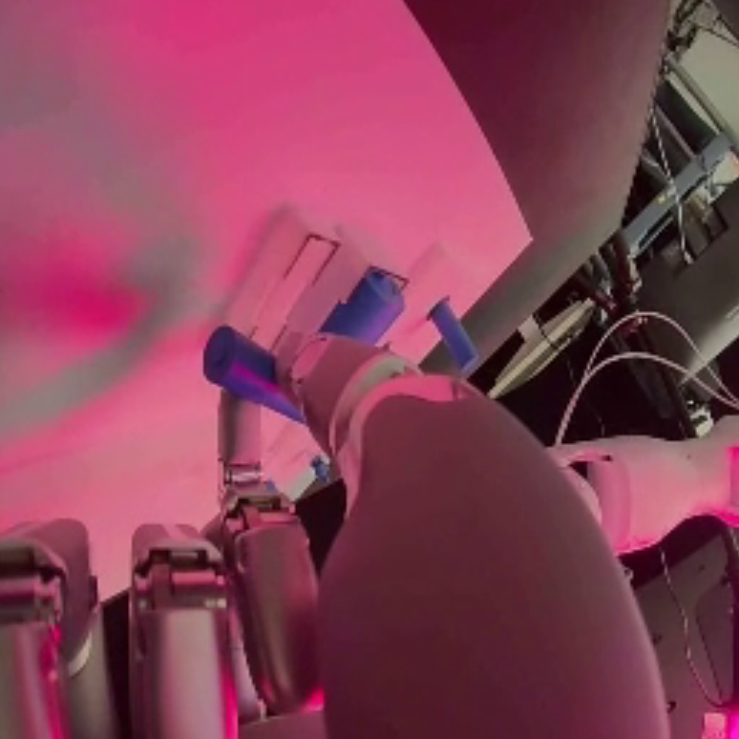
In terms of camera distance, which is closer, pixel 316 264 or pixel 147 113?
pixel 147 113

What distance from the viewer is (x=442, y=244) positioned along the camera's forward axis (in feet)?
0.758

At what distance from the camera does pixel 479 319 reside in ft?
1.473

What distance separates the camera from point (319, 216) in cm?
14.4

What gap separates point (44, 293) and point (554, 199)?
0.356 m

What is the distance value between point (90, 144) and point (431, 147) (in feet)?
0.424

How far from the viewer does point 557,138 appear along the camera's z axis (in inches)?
9.25

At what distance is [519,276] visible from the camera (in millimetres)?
424

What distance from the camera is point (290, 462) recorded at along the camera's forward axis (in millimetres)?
355

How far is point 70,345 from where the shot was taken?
0.098m

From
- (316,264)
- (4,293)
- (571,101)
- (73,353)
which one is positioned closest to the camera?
(4,293)

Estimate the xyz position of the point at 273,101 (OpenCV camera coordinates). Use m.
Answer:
(-0.024, -0.061, 0.099)

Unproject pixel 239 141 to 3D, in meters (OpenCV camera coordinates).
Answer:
(-0.034, -0.053, 0.100)

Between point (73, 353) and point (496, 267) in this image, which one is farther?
point (496, 267)

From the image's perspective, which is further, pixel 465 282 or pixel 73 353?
pixel 465 282

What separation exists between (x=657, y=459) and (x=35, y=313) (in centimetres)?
53.7

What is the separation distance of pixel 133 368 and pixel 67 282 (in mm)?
47

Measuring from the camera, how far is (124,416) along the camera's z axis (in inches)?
5.53

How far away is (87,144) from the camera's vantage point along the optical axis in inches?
2.72

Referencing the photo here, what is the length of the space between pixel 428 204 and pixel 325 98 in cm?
9.2

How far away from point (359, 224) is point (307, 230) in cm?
4.3

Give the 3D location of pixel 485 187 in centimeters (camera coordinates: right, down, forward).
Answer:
(6.7, -8.6, 21.7)

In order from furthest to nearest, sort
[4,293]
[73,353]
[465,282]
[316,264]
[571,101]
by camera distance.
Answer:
[465,282]
[571,101]
[316,264]
[73,353]
[4,293]
